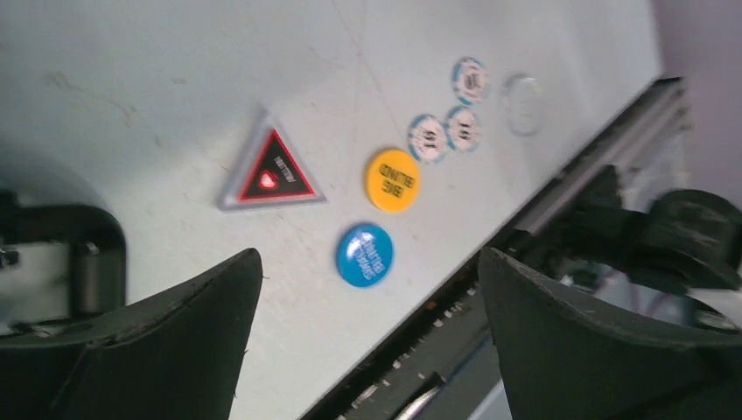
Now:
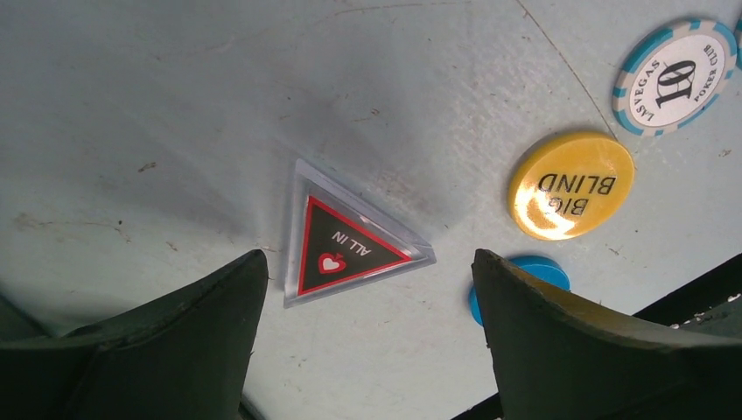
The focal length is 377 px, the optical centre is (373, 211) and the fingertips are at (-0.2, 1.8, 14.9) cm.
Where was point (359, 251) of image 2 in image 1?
[289, 178]
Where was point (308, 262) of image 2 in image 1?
[254, 176]
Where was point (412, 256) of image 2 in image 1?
[316, 194]
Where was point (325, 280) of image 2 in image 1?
[260, 193]
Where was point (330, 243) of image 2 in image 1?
[272, 167]
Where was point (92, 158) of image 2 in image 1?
[147, 61]
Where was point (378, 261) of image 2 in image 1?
[297, 190]
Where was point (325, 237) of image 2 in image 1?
[273, 160]
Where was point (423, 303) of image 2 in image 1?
[307, 249]
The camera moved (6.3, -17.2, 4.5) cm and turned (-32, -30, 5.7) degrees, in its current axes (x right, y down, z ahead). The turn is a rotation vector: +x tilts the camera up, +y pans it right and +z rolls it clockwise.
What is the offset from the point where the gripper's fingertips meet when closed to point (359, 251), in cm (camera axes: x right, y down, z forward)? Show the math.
Match in image 1: (289, 178)
Lens distortion: small
With the camera's turn undone = (289, 178) rotated by (32, 30, -5.7) degrees = (485, -82)
Parallax in y = -82 - 251 = -333 px
Pixels from centre = -82 - 211 = -293 px
Depth = (focal length × move down - pixels from centre × move ahead) / parallax = (377 × (-17.2) - (-293) × 4.5) / (-333) = (-6484.4 - (-1318.5)) / (-333) = -5165.9 / (-333) = 15.5 cm
Right of the camera = (x - centre x) × depth / focal length = (359 - 373) × 15.5 / 377 = -0.6 cm
Down from the camera = (y - centre y) × depth / focal length = (251 - 211) × 15.5 / 377 = 1.6 cm
Offset = (right, down, depth) - fingertips = (-0.6, 1.6, 15.5) - (-0.2, 1.8, 14.9) = (-0.4, -0.2, 0.6) cm
Would the fingertips close on that exact spot? yes
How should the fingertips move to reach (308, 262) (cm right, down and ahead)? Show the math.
Match in image 1: (254, 176)
Lens distortion: small
With the camera's turn undone = (254, 176) rotated by (32, 30, -5.7) degrees = (442, -71)
Parallax in y = -71 - 262 = -333 px
Pixels from centre = -71 - 211 = -282 px
Depth = (focal length × move down - pixels from centre × move ahead) / parallax = (377 × (-17.2) - (-282) × 4.5) / (-333) = (-6484.4 - (-1269)) / (-333) = -5215.4 / (-333) = 15.7 cm
Right of the camera = (x - centre x) × depth / focal length = (308 - 373) × 15.7 / 377 = -2.7 cm
Down from the camera = (y - centre y) × depth / focal length = (262 - 211) × 15.7 / 377 = 2.1 cm
Offset = (right, down, depth) - fingertips = (-2.7, 2.1, 15.7) - (-0.2, 1.8, 14.9) = (-2.5, 0.3, 0.8) cm
Would the fingertips close on that exact spot? maybe
